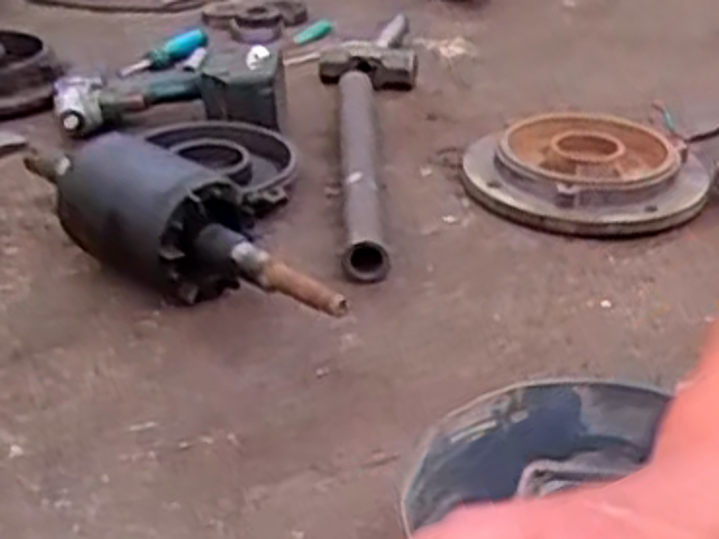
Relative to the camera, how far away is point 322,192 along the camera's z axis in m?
1.103

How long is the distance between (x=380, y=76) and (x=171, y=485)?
68.6cm

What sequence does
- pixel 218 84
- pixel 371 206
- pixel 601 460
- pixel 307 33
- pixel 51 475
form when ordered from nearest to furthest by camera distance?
pixel 601 460
pixel 51 475
pixel 371 206
pixel 218 84
pixel 307 33

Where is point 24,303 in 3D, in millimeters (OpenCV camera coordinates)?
(-275, 28, 959)

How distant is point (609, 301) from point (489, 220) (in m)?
0.166

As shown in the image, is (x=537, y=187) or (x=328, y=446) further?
(x=537, y=187)

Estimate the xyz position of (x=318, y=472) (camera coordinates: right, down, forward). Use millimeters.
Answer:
(-27, 134, 751)

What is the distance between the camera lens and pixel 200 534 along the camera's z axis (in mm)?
708

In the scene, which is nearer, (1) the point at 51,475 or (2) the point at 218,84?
(1) the point at 51,475

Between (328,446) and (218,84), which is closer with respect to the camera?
(328,446)

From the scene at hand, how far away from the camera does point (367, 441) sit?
0.780 meters

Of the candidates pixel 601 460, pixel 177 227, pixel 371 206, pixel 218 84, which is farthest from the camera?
pixel 218 84

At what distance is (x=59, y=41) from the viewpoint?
142.6cm

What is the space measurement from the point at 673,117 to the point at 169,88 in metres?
0.560

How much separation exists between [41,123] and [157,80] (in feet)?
0.463

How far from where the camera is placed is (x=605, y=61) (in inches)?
54.39

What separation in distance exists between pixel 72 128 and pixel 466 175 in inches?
16.49

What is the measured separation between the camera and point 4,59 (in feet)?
4.513

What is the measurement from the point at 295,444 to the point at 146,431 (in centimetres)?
10.7

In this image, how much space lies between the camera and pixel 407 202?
1100 mm

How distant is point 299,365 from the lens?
2.854 feet

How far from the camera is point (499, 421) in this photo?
665mm

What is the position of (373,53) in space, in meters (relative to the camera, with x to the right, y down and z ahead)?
(0.017, -0.253, 1.349)
